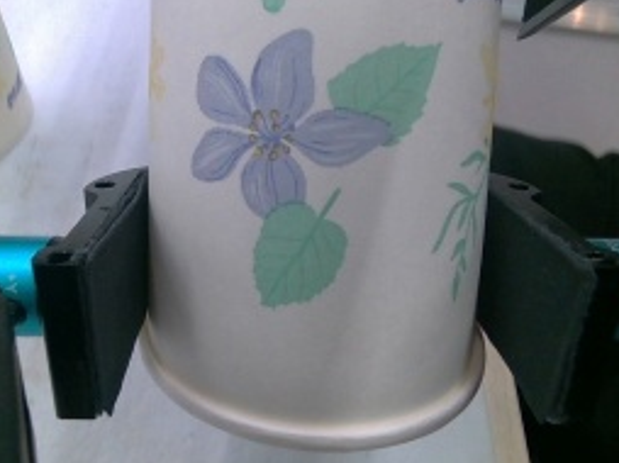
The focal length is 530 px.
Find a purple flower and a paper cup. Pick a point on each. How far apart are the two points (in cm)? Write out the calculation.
Purple flower: at (266, 130), depth ≈ 7.0 cm
Paper cup: at (325, 76), depth ≈ 6.6 cm
Difference across the image ≈ 1.0 cm
Depth difference = 7.0 - 6.6 = 0.4 cm
Total distance = √(difference across the image² + depth difference²) = √(1.0² + 0.4²) = 1.1 cm
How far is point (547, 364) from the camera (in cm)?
7.7
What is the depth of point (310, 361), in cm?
7.6
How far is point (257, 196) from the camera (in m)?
0.073
